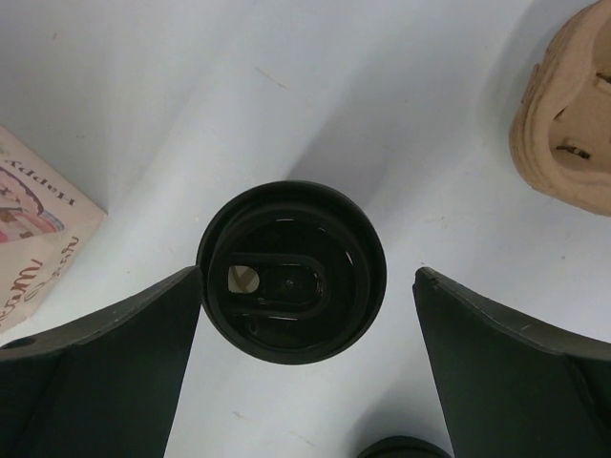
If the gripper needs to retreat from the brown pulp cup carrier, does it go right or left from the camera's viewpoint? left
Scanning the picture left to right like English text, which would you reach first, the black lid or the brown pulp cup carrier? the black lid
